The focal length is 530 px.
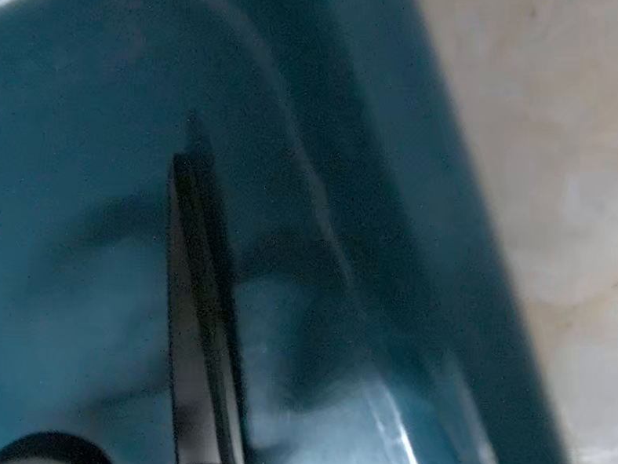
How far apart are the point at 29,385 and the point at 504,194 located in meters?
0.109

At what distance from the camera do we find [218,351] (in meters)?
0.105

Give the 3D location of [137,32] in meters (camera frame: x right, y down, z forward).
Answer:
(-0.033, -0.035, 0.100)

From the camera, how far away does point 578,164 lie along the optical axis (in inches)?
4.14

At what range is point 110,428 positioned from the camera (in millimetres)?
116

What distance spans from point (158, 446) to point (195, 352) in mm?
29

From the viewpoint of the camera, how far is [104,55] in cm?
10.1

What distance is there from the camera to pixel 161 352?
113mm

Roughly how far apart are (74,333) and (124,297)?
1.5cm

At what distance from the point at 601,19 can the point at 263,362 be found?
87mm

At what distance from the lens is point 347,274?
109 mm

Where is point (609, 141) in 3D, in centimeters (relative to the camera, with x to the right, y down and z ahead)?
(5.5, -1.5, 10.4)

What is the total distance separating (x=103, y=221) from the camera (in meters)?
0.107

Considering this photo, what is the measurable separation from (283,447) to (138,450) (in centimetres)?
3.4

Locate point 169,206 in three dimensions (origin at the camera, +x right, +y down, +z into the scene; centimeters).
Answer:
(-2.8, -0.5, 10.3)

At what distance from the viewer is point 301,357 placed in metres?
0.112

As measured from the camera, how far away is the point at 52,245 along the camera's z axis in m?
0.108

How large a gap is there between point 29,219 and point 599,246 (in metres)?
0.115
